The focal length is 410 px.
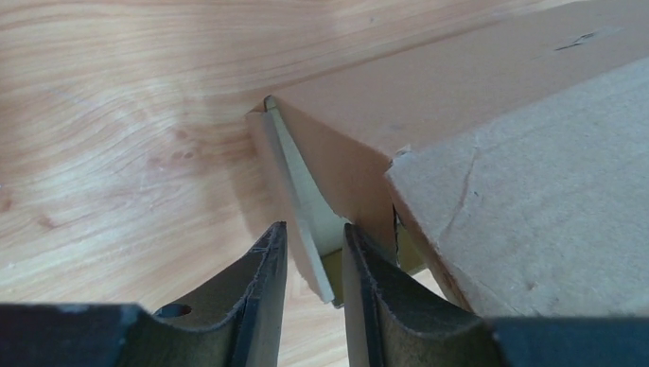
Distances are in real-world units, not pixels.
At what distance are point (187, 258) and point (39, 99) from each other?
10.6 cm

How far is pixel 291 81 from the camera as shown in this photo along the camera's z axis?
0.733 ft

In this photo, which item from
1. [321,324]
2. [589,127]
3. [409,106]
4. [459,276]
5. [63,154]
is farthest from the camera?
[321,324]

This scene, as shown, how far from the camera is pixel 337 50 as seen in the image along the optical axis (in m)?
0.228

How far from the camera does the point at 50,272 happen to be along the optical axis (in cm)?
20.2

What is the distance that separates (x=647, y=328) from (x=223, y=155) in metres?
0.204

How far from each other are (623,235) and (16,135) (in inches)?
9.22

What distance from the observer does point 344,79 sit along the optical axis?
0.199 metres

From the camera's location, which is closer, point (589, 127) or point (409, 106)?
point (589, 127)

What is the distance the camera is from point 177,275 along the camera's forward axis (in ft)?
0.726

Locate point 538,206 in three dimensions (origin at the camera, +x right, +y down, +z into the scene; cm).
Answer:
(4.8, 0.5, 9.1)

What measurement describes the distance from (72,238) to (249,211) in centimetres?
9.0

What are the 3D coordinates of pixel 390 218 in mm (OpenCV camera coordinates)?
(18, 10, 111)

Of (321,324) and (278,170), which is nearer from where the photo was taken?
(278,170)

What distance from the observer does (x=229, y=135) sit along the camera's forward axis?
21.8cm

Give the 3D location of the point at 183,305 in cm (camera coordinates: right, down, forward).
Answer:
(-2.7, 2.3, 7.6)

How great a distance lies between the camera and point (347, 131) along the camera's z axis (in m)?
0.127

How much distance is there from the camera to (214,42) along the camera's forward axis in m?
0.208

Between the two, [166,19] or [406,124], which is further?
[166,19]

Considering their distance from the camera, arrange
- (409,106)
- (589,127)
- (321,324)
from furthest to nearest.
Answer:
(321,324), (409,106), (589,127)

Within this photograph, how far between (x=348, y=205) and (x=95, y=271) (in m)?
0.146

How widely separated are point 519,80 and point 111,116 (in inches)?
7.13

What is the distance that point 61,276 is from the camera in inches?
8.02
